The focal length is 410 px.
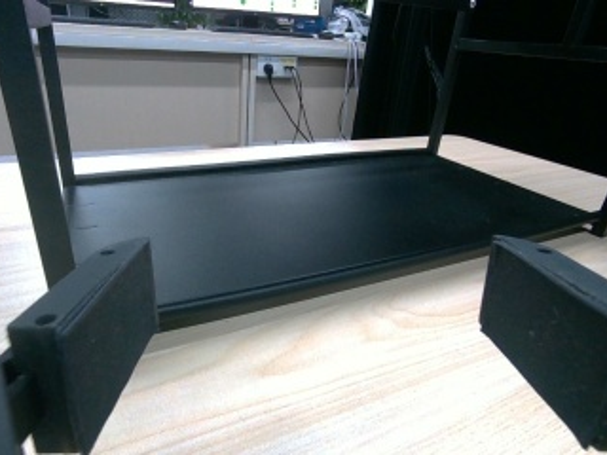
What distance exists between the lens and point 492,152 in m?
0.527

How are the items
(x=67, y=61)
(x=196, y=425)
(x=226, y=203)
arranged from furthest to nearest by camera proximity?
(x=67, y=61) → (x=226, y=203) → (x=196, y=425)

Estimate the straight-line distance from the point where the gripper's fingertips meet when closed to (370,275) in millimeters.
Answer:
108

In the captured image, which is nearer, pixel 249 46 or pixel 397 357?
pixel 397 357

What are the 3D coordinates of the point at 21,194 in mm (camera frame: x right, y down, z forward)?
(-226, -27, 318)

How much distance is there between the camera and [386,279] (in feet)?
0.762

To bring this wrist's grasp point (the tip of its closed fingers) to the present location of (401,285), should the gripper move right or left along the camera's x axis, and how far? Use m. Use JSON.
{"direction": "right", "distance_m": 0.050}

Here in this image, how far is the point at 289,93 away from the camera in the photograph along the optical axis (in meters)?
1.585

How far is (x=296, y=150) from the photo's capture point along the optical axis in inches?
18.44

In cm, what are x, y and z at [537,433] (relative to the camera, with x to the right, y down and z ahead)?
(8.5, 7.5, 15.2)

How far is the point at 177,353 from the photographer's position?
17.1cm

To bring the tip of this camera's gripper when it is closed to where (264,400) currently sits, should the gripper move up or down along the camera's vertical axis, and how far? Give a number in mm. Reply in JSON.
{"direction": "down", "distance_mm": 57}

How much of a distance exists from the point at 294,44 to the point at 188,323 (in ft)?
4.904

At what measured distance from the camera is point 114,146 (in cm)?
137.6

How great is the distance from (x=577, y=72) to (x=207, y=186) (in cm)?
105.7

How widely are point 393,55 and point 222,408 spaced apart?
55.58 inches

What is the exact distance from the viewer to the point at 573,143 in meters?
1.034

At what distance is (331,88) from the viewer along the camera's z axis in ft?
5.434

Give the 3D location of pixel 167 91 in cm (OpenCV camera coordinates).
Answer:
(-46.1, -46.0, 137.7)

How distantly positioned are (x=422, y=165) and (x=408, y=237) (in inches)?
6.81

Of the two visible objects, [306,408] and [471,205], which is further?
[471,205]

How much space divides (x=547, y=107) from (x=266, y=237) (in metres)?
1.094

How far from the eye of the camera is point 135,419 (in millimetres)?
140

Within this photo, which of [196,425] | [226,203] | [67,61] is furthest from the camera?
[67,61]

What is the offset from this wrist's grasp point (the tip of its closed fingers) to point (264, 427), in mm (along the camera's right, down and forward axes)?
(-18, 62, 29)

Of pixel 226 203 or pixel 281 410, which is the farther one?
pixel 226 203

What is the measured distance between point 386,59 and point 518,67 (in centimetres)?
42.7
